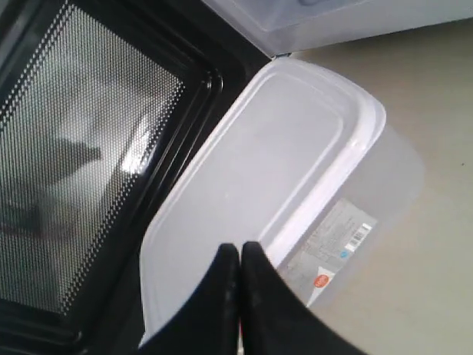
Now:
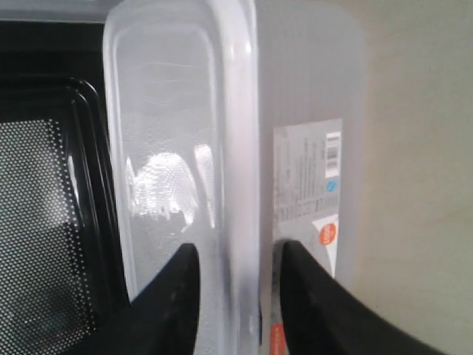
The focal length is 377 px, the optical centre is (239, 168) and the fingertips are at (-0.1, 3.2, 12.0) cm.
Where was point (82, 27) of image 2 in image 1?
[248, 44]
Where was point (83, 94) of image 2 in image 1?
[212, 82]
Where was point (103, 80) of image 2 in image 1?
[241, 90]
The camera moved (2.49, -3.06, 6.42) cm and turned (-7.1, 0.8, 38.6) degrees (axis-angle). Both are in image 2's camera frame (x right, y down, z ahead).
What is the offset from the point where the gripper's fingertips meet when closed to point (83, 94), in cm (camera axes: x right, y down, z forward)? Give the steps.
In image 1: (212, 82)
Lens distortion: small
Corrected for the turn = (212, 82) rotated by (7.1, -0.8, -38.6) degrees = (141, 74)
Shift in x = 141 − 83 = 58 px
Pixels from centre = 141 − 239 = -98 px
Depth = (focal length × move right − pixels from centre × move ahead) / shift = (377 × 2.49 − (-98) × 6.42) / 58 = (938.73 − (-629.16)) / 58 = 1567.89 / 58 = 27.0 cm
Right of the camera = (x − centre x) × depth / focal length = (83 − 239) × 27.0 / 377 = -11.2 cm
Down from the camera = (y − centre y) × depth / focal length = (94 − 168) × 27.0 / 377 = -5.3 cm
Offset = (right, down, depth) − fingertips = (-11.2, -5.3, 27.0) − (-0.1, 3.2, 12.0) = (-11.1, -8.5, 15.0) cm
Would the fingertips close on that exact spot? no
